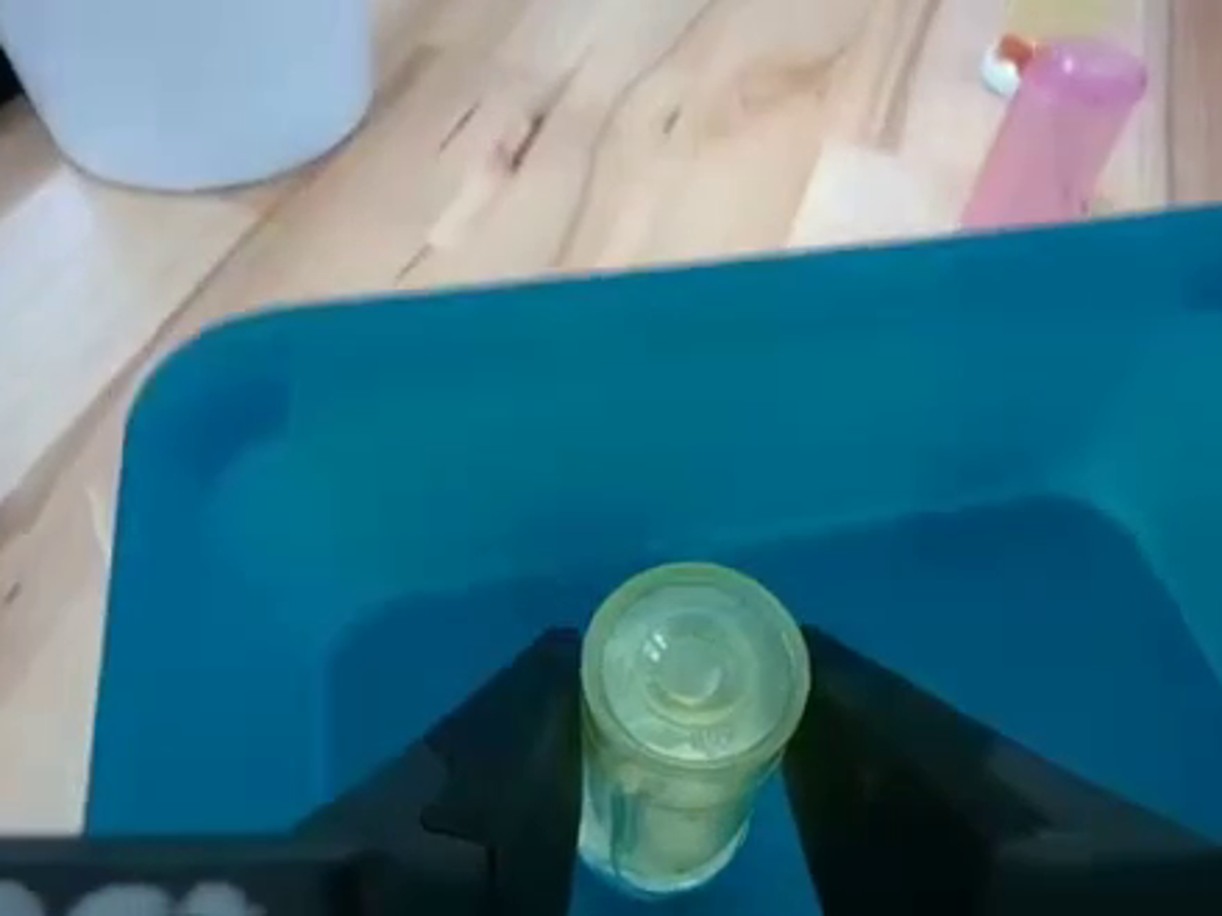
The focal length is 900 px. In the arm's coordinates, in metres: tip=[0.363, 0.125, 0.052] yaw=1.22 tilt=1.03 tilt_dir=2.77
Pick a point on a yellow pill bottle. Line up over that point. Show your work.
Yellow pill bottle: pixel (683, 716)
Going straight down, the gripper lands at: (692, 669)
Gap right in the picture ≈ -0.003 m
Gap up in the picture ≈ -0.015 m
Picture right, in the arm's axes = (cos(yaw), sin(yaw)) = (cos(1.22), sin(1.22)) = (0.344, 0.939)
Picture up, in the arm's axes = (-sin(yaw), cos(yaw)) = (-0.939, 0.344)
Move = gap right * picture right + gap up * picture up = -0.003 * (0.344, 0.939) + (-0.015) * (-0.939, 0.344) = (0.013, -0.008) m
New position = tip + move = (0.363, 0.125) + (0.013, -0.008) = (0.376, 0.117) m
Length of the move = sqrt(0.013^2 + (-0.008)^2) = 0.015 m
Lined up to begin with (within 0.02 m)? 0.015 < 0.02, so yes
